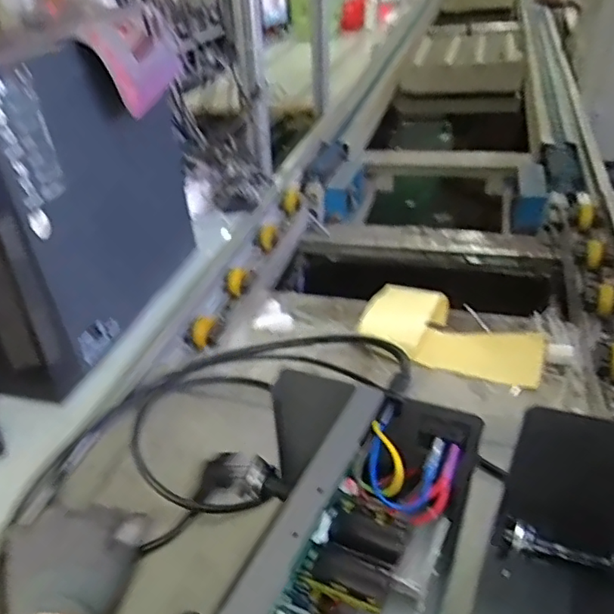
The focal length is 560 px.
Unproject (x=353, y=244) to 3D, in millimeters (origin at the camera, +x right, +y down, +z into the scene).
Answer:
(98, -132, 1291)

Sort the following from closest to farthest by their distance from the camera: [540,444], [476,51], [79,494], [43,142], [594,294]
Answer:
[540,444] < [79,494] < [43,142] < [594,294] < [476,51]

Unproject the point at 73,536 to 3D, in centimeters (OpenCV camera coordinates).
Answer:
(-19.4, 19.0, 43.4)

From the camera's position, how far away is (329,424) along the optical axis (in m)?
0.436

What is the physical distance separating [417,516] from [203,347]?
53.1 cm

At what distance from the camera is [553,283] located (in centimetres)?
117.4

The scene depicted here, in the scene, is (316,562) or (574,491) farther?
(574,491)

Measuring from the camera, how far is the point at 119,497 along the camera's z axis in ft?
1.782

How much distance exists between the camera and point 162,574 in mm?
459

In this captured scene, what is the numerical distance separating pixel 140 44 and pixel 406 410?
58.6cm

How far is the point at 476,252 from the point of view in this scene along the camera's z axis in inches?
48.45

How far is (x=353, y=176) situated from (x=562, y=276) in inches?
23.39

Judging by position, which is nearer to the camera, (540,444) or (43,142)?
(540,444)

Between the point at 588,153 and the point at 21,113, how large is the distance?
122.5 centimetres

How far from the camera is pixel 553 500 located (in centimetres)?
40.6

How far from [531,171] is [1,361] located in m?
1.218

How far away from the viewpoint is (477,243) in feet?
4.096

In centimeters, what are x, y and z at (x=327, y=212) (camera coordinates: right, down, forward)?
(4.1, -21.2, 135.3)

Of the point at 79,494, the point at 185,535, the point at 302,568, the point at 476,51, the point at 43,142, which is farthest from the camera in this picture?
the point at 476,51

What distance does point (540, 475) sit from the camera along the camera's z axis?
0.404 metres

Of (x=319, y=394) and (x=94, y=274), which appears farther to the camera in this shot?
(x=94, y=274)

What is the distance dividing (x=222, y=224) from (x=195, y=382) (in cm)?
47.6

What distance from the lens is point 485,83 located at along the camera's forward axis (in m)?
2.342
